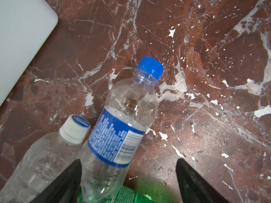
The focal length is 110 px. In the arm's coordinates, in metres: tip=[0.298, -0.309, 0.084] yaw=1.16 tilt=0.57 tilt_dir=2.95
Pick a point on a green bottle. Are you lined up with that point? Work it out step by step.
Green bottle: pixel (125, 195)
Going straight down, the gripper lands at: (131, 155)
Gap right in the picture ≈ -0.010 m
Gap up in the picture ≈ -0.052 m
Picture right, in the arm's axes = (cos(yaw), sin(yaw)) = (cos(1.16), sin(1.16)) = (0.399, 0.917)
Picture up, in the arm's axes = (-sin(yaw), cos(yaw)) = (-0.917, 0.399)
Move = gap right · picture right + gap up · picture up = -0.010 · (0.399, 0.917) + (-0.052) · (-0.917, 0.399) = (0.044, -0.030) m
Goal = tip + move = (0.298, -0.309) + (0.044, -0.030) = (0.342, -0.339) m
Length of the move = √(0.044² + (-0.030)²) = 0.053 m
Lined up (within 0.02 m)? 0.053 ≥ 0.02, so no
